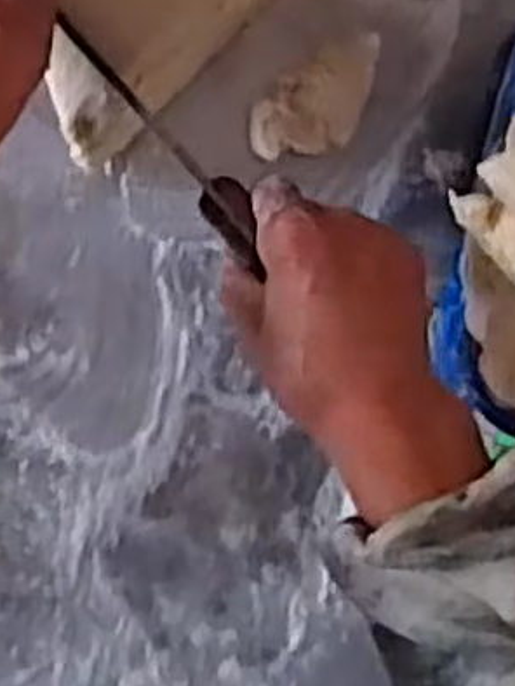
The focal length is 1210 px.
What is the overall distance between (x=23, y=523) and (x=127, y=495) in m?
0.06

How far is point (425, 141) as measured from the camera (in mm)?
704

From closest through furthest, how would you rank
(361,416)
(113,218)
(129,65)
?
(361,416)
(129,65)
(113,218)

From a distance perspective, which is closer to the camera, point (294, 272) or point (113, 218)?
point (294, 272)

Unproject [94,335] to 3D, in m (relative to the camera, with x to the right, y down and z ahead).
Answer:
(-0.092, -0.005, 0.694)

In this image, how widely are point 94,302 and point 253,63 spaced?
165mm

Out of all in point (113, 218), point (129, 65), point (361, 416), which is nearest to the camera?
point (361, 416)

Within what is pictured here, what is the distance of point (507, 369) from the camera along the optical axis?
0.53 m

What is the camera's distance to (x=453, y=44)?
0.69 m

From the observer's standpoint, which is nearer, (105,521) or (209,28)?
(209,28)

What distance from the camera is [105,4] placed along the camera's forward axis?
620mm

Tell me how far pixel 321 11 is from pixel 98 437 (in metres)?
0.28

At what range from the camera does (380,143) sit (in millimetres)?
705

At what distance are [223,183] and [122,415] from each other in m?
0.22

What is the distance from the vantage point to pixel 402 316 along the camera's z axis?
49.2 centimetres

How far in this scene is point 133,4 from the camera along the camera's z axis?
2.042 ft

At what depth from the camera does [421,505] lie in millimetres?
443

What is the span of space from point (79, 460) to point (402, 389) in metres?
0.28

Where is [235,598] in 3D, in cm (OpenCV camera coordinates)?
(-1.2, 14.6, 71.5)

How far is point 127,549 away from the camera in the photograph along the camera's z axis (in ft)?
2.31

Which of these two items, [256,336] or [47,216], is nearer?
[256,336]

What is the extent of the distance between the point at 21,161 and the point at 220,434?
19.1 centimetres

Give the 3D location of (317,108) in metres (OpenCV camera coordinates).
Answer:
(0.034, -0.131, 0.666)
